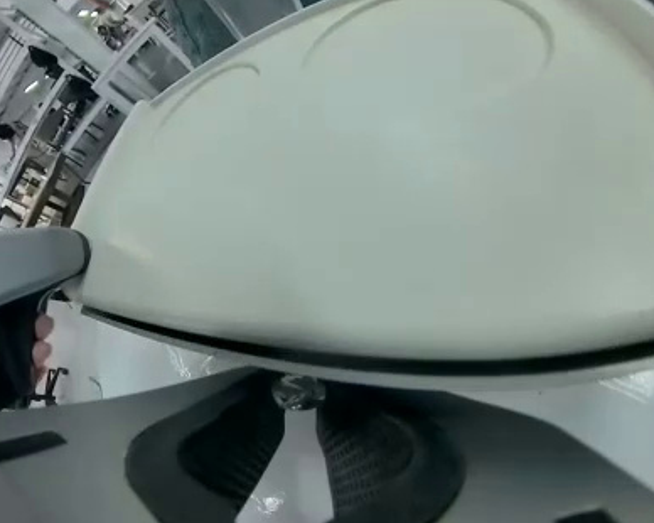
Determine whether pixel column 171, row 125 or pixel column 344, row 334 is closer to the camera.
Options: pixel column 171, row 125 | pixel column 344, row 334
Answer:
pixel column 344, row 334
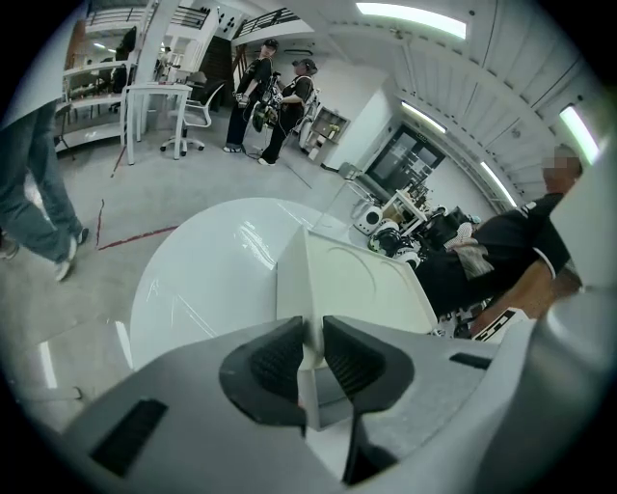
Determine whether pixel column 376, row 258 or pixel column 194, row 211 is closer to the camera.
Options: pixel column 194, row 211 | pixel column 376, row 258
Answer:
pixel column 376, row 258
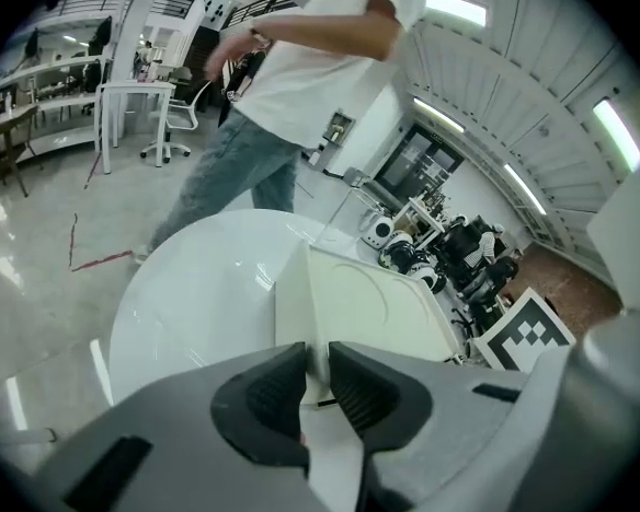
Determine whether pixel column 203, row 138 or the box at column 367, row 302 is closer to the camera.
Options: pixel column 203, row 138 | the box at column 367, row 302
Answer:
the box at column 367, row 302
